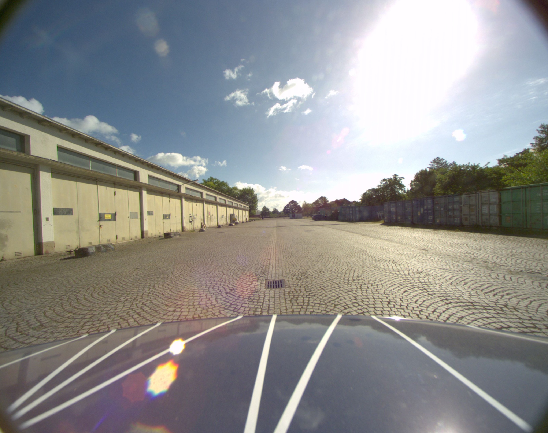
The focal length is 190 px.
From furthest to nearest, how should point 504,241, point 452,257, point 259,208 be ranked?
1. point 259,208
2. point 504,241
3. point 452,257

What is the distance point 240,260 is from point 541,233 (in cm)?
1567

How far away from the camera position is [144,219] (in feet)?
46.0

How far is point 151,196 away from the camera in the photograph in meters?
15.1

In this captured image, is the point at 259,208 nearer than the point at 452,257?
No

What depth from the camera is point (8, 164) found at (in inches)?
278

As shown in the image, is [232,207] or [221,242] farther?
[232,207]

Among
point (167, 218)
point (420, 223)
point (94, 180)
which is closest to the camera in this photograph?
point (94, 180)

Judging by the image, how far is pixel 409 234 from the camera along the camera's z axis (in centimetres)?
1272

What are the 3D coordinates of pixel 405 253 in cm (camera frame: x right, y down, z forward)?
(534, 142, 788)

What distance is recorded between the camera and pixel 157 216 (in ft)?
51.7

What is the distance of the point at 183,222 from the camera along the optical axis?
19.9 metres

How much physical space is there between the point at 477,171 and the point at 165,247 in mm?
45370

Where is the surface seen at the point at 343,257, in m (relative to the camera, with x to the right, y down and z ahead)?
(2.56, 1.46, 7.22)

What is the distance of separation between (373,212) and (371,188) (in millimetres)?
39746

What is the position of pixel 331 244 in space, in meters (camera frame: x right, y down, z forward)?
(2.95, 1.37, 10.05)

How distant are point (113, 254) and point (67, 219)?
3.08m

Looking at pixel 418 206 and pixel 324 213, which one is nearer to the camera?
pixel 418 206

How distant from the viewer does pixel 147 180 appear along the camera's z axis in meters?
14.4

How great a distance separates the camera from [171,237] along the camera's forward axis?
13.4m

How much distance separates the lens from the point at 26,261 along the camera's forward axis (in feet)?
24.3

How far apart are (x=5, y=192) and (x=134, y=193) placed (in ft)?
20.9

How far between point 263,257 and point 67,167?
9.73 m
